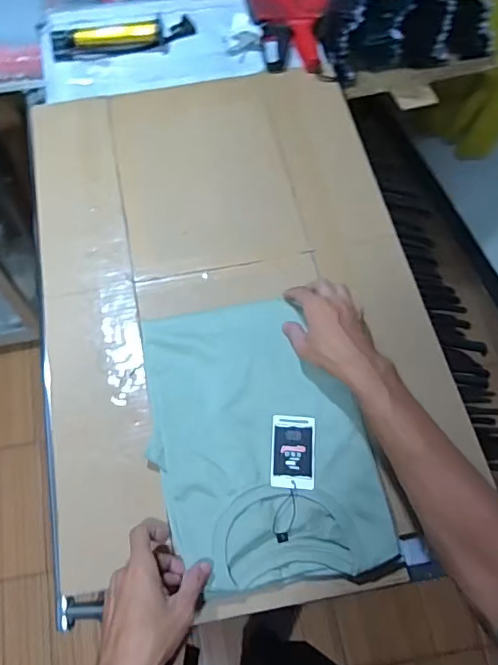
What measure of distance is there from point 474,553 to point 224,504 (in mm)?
253

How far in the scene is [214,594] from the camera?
510 millimetres

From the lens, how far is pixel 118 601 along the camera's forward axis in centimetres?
43.2

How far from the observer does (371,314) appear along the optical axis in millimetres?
664

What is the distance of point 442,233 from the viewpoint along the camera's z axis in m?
1.94

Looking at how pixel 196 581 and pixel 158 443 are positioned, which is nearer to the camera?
pixel 196 581

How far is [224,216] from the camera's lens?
29.47 inches

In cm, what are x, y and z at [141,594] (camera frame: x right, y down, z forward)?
(-10.0, 24.3, 42.9)

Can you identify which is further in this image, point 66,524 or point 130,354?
point 130,354

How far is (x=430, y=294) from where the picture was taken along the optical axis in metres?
1.08

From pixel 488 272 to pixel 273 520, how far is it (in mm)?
1566

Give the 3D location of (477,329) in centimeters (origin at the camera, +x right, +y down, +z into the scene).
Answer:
(80.3, -0.1, 183.5)

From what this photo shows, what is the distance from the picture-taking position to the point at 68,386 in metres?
0.60

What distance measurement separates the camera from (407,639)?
141.8 centimetres

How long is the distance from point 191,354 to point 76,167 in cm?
35.8

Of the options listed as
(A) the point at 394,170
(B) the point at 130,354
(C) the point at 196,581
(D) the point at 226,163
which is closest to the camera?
(C) the point at 196,581

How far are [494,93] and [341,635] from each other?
1577mm

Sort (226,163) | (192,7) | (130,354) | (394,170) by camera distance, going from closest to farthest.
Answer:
1. (130,354)
2. (226,163)
3. (192,7)
4. (394,170)

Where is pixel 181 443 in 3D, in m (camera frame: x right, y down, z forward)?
(-0.084, 0.135, 0.573)

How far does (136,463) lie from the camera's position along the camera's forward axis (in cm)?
58.1

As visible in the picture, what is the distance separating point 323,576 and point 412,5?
0.99m

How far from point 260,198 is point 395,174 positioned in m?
0.71
